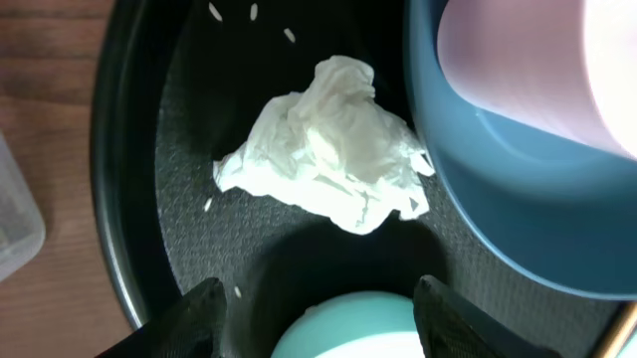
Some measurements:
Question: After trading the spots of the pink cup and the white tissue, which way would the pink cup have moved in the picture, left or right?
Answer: left

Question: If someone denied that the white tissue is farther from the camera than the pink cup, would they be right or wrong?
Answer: wrong

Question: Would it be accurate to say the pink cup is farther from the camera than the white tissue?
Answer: no

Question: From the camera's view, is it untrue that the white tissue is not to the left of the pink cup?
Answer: yes

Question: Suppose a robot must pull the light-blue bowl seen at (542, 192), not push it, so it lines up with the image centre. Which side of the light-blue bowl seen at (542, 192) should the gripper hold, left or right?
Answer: left

